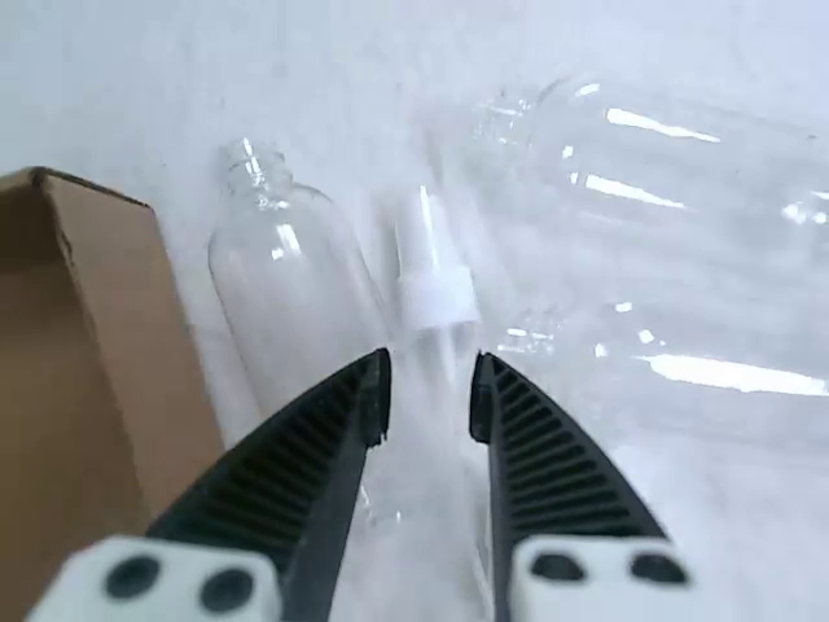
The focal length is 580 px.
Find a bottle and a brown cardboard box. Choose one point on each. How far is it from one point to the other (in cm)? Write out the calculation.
Bottle: at (294, 285), depth ≈ 18.7 cm
Brown cardboard box: at (87, 414), depth ≈ 19.2 cm
Offset across the image ≈ 8.1 cm
Depth offset = 19.2 − 18.7 = 0.5 cm
Total distance = √(offset across the image² + depth offset²) = √(8.1² + 0.5²) = 8.1 cm
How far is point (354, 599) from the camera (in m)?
0.19
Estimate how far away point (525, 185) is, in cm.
18.1
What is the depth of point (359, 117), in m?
0.19
